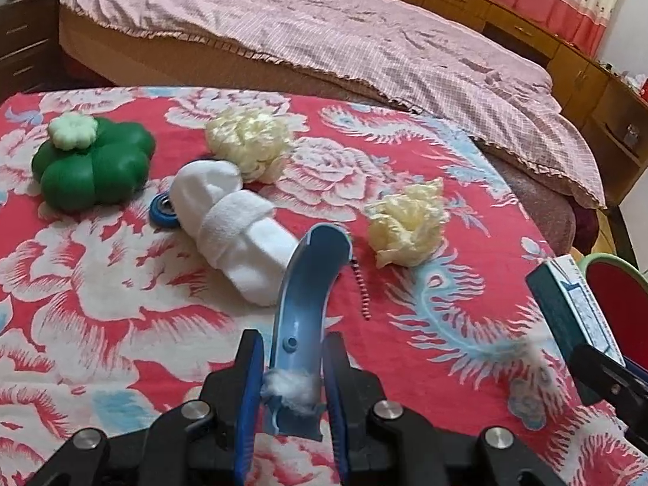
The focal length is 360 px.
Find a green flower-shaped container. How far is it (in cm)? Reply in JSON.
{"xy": [106, 172], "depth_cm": 20.7}
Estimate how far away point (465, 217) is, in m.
0.30
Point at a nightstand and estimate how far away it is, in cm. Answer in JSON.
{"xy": [27, 55], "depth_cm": 101.6}
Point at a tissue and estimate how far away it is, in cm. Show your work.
Position in the image: (404, 223)
Opposite edges: (367, 237), (448, 216)
Size in pixels = sqrt((448 - 367)^2 + (237 - 216)^2) = 84 px
Physical size: about 5.3 cm
Depth = focal length * physical size / size in pixels = 360 * 5.3 / 84 = 22.7 cm
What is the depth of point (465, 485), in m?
0.06
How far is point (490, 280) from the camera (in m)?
0.25
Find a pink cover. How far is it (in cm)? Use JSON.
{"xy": [283, 10], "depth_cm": 87.2}
